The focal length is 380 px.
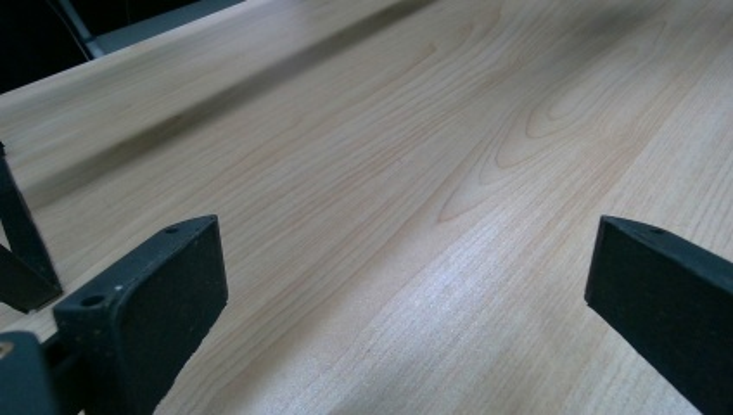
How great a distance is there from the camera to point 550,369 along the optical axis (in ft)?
0.374

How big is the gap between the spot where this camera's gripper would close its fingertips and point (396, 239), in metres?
0.047

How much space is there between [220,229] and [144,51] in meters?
0.339

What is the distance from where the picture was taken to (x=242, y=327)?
0.459ft

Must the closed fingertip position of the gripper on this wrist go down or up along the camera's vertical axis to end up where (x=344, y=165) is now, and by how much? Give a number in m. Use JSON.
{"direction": "up", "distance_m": 0.030}

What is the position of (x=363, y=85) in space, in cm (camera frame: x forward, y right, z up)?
(26.7, -0.1, 8.7)

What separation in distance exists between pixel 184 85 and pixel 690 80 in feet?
1.181

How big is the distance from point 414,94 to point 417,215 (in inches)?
4.36

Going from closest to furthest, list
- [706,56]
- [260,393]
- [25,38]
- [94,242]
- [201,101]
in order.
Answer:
[260,393] < [94,242] < [706,56] < [201,101] < [25,38]

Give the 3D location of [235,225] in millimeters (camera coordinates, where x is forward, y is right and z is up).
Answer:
(182, -63, -9)

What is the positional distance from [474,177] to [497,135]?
0.036m

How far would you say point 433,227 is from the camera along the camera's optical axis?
0.161m

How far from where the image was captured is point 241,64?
0.334m

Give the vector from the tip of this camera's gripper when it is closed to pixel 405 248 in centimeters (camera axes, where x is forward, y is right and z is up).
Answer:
(4.3, 0.6, -1.0)

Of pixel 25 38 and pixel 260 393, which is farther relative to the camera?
pixel 25 38

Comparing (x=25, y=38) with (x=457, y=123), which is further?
(x=25, y=38)

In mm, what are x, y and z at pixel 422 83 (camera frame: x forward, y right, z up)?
(254, 39, 84)

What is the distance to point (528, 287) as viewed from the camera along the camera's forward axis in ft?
0.442

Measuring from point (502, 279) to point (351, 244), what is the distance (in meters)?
0.062

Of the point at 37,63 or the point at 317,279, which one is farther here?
the point at 37,63

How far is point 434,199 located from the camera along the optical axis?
0.567 ft

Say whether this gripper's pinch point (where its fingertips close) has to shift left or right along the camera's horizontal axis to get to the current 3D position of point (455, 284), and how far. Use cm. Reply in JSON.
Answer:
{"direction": "right", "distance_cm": 2.3}

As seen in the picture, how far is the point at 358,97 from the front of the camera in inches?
10.06

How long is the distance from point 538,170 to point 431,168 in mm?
50

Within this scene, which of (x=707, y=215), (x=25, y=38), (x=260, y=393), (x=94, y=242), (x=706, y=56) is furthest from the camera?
(x=25, y=38)

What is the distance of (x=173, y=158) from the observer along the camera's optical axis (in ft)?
0.775

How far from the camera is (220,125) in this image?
0.258 metres
